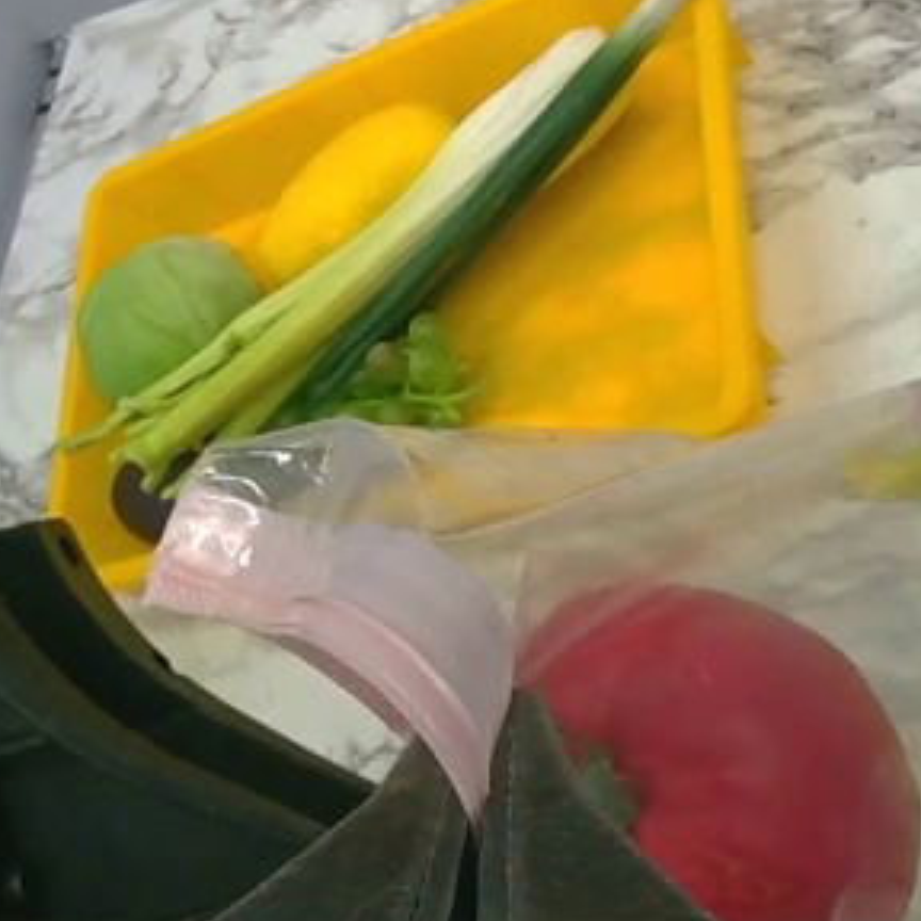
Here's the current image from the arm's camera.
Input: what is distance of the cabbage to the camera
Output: approx. 59.6 centimetres
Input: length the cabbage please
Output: approx. 8.9 centimetres
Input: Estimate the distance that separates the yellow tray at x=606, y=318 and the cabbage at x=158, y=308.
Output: approx. 21.4 centimetres
